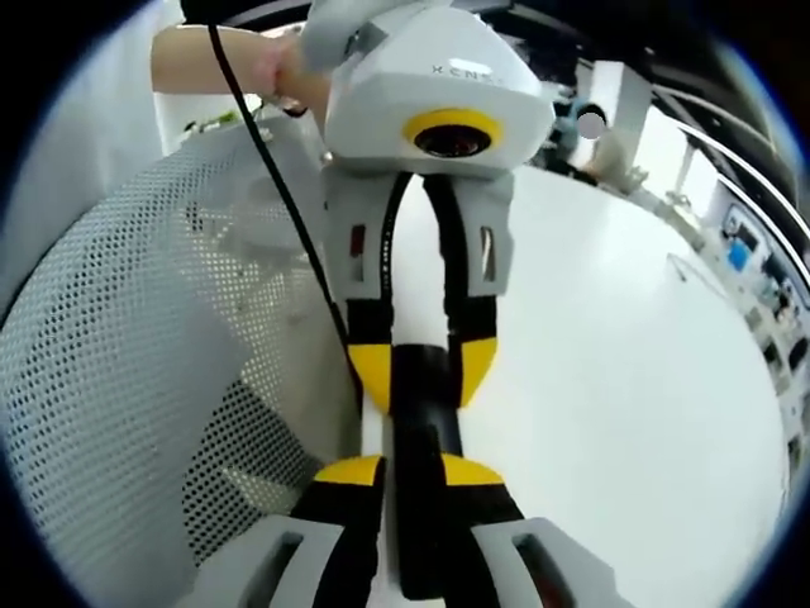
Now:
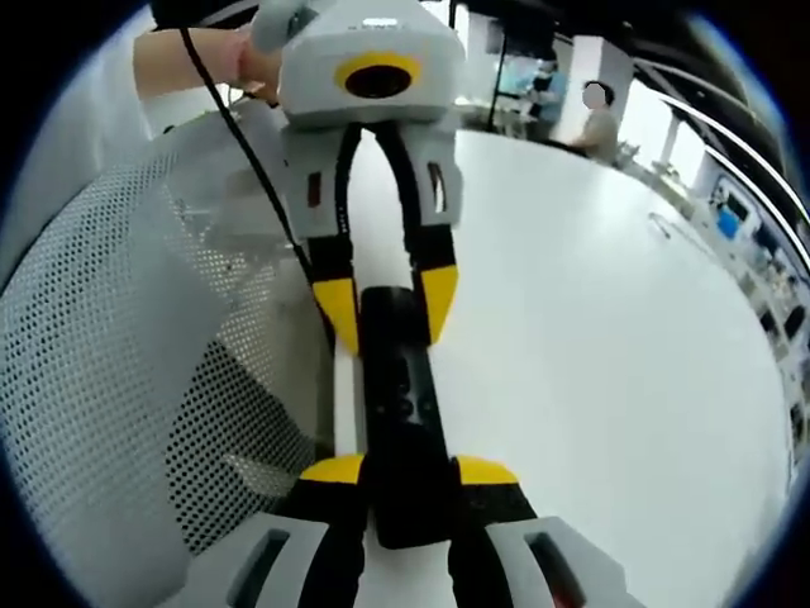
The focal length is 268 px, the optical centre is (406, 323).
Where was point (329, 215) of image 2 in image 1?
[372, 276]
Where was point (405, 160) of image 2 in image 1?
[456, 218]
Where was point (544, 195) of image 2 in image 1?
[565, 233]
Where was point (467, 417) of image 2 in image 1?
hidden
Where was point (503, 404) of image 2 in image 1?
[524, 460]
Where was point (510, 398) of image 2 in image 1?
[531, 454]
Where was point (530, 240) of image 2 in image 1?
[554, 284]
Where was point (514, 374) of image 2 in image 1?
[535, 430]
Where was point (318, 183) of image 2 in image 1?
[362, 236]
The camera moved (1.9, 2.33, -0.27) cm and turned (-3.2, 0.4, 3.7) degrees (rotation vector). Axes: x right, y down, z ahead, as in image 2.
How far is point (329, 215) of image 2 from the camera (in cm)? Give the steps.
In image 1: (372, 276)
Lens distortion: too large to triangulate
Depth by eye ≈ 12.0 cm
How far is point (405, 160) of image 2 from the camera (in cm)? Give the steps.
In image 1: (456, 218)
Lens distortion: too large to triangulate
Depth by eye ≈ 11.7 cm
